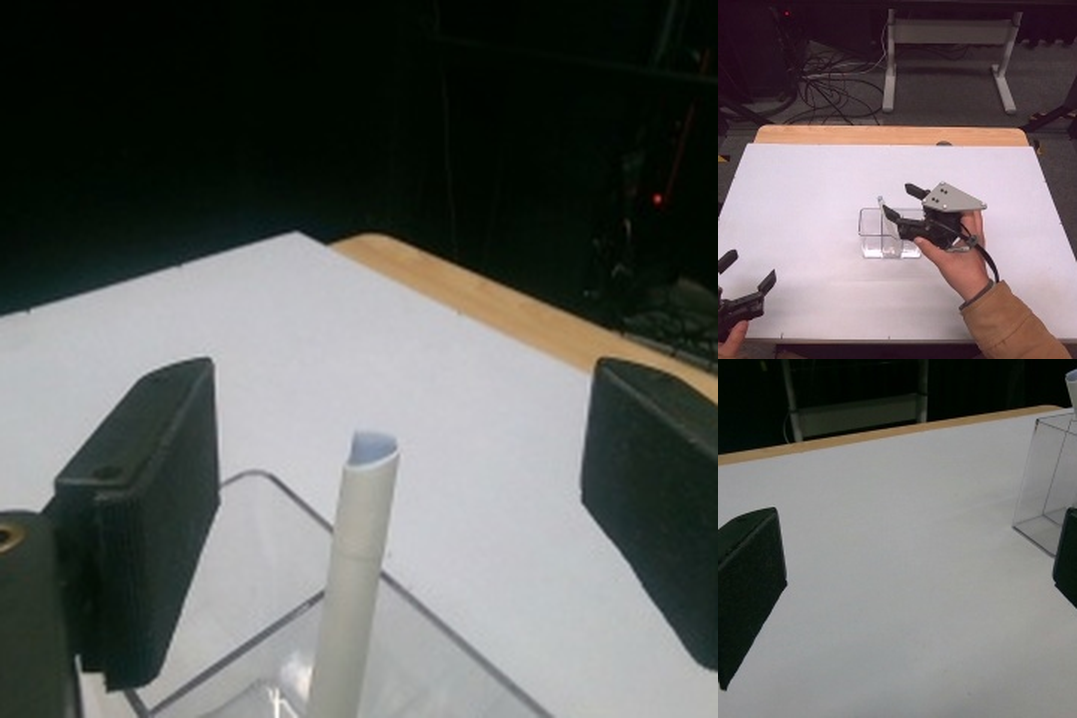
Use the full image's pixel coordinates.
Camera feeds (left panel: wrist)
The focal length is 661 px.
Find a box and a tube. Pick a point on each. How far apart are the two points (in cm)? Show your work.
Box: at (441, 635), depth: about 15.3 cm
Tube: at (352, 591), depth: about 15.1 cm
Difference in the image plane: about 2.3 cm
Depth difference = 15.3 - 15.1 = 0.2 cm
Total distance = sqrt(difference in the image plane^2 + depth difference^2) = sqrt(2.3^2 + 0.2^2) = 2.3 cm
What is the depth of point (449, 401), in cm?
40.4
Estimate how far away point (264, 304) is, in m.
0.51
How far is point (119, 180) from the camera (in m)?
0.90
